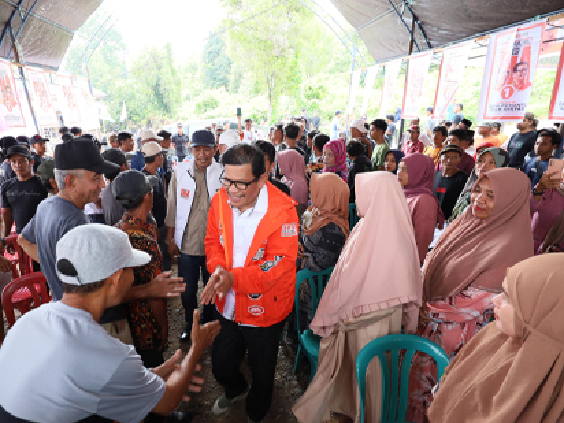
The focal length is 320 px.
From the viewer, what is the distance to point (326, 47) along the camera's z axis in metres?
23.6

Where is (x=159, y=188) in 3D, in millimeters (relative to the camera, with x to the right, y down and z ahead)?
(-1638, -300, 4082)

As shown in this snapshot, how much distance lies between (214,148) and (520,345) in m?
2.80

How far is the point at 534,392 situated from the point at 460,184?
387cm

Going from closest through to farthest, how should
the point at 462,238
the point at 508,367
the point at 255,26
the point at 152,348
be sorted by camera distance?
the point at 508,367
the point at 152,348
the point at 462,238
the point at 255,26

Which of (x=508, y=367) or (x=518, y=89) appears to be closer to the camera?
(x=508, y=367)

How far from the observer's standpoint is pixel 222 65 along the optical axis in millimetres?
33217

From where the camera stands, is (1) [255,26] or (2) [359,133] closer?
(2) [359,133]

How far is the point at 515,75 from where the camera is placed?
6.32 meters

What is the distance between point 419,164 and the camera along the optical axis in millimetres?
3559

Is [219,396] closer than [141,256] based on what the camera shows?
No

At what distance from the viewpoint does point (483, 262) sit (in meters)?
2.39

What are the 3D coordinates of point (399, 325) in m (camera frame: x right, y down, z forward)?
(0.75, 0.76, 2.24)

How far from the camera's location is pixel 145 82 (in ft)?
87.7

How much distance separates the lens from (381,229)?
2180 millimetres

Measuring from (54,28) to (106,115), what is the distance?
6.26m

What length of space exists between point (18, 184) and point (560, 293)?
4.43 m

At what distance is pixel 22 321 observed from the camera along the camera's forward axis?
108 centimetres

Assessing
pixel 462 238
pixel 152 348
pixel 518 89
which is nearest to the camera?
pixel 152 348

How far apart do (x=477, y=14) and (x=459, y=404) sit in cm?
922

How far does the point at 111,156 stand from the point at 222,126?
10934mm

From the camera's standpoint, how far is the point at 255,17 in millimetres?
19865

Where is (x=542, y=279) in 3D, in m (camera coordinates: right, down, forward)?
(0.83, 0.23, 1.18)
